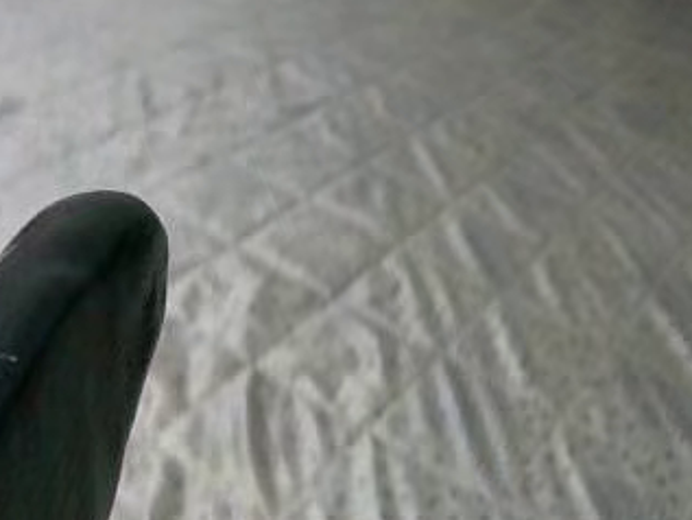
- farther from viewpoint point (509,462) vs point (103,405): point (509,462)
- sensor-to-point (479,322) distance: 67.8 cm
- depth to point (352,197): 78.3 cm
- measured depth of point (549,510): 55.0 cm
- more distant of point (361,31) / point (228,88): point (361,31)
